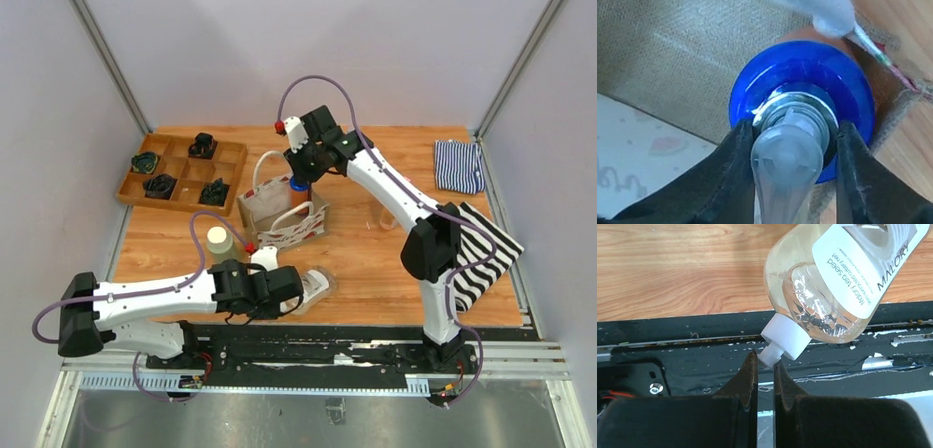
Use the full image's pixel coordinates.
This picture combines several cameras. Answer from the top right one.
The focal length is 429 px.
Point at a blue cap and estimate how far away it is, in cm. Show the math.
Position in the image: (847, 91)
Opposite edges: (738, 78), (871, 96)
Span in the image = √((871 - 738)² + (96 - 78)²) = 134 px
Real span ≈ 5.3 cm
Distance = focal length × real span / span in the image = 429 × 5.3 / 134 = 17.0 cm
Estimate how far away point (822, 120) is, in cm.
14.0
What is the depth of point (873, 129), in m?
0.17
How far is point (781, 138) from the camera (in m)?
0.12
